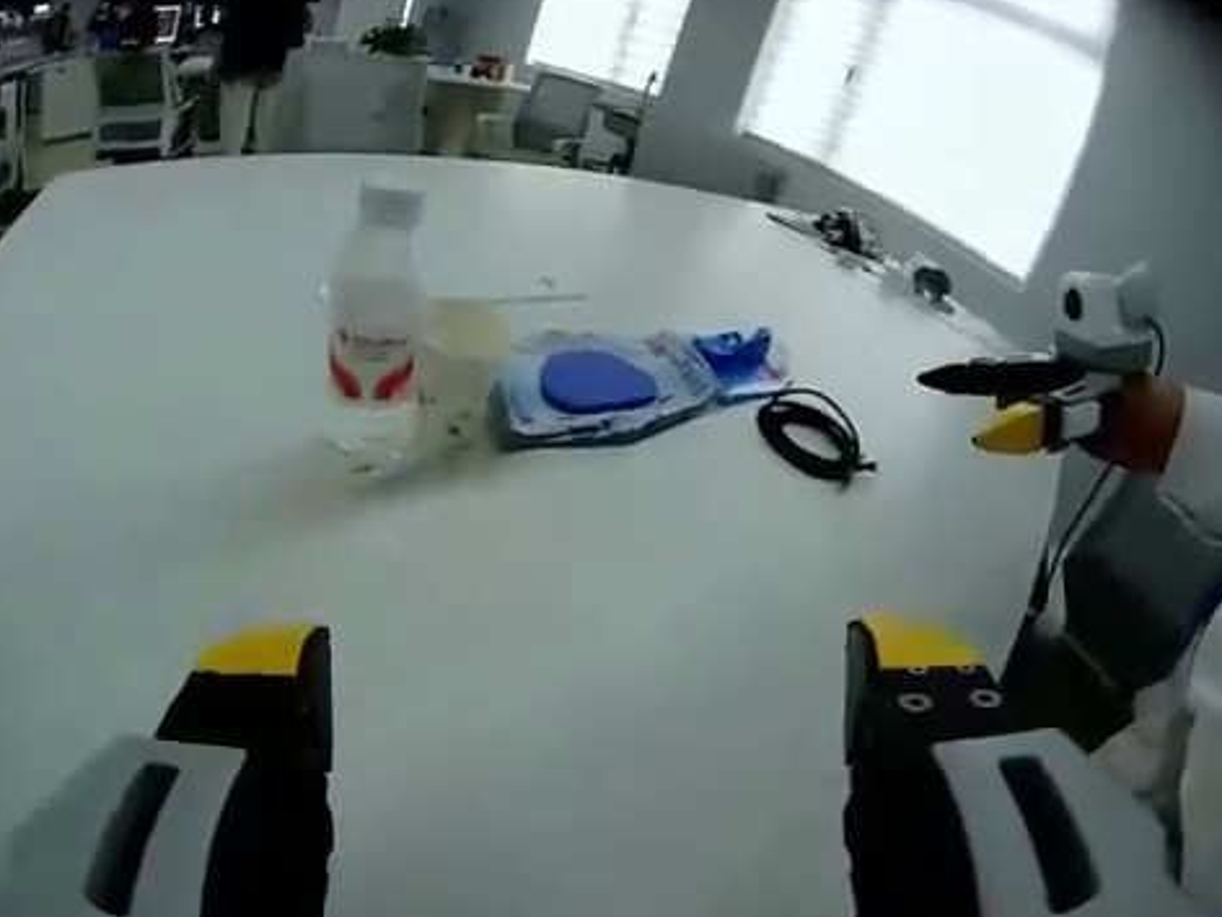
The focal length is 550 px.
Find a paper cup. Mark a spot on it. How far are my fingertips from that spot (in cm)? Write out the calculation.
Where the fingertips would meet: at (577, 602), depth ≈ 12.4 cm
Paper cup: at (464, 338), depth ≈ 33.2 cm
Ahead = object depth − fingertip depth = 33.2 − 12.4 = 20.8 cm
Right of the fingertips ≈ -7.4 cm
Down from the fingertips ≈ -8.4 cm
Total distance = √(ahead² + right² + down²) = √(20.8² + (-7.4)² + (-8.4)²) = 23.6 cm
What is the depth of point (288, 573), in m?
0.244
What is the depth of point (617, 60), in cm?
334.9
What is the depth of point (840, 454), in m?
0.491
